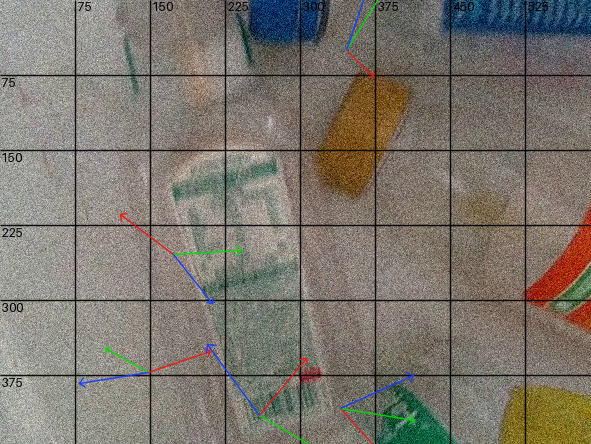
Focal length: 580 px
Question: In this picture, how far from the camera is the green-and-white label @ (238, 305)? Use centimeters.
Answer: I'd say 15.6 centimetres.

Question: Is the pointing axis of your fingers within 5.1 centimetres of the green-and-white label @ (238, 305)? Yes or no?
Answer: Yes

